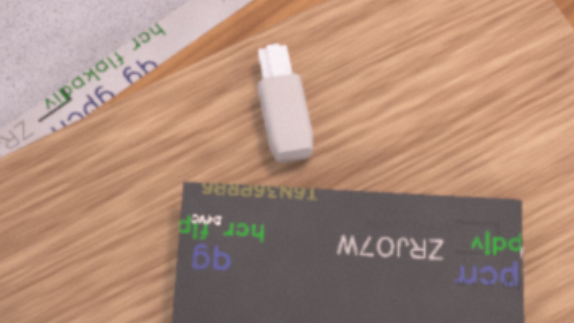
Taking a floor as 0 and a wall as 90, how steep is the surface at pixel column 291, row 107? 1 degree.
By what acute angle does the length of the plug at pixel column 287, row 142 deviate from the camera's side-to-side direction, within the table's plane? 79 degrees.
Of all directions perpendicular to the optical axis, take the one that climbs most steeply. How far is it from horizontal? 24 degrees.
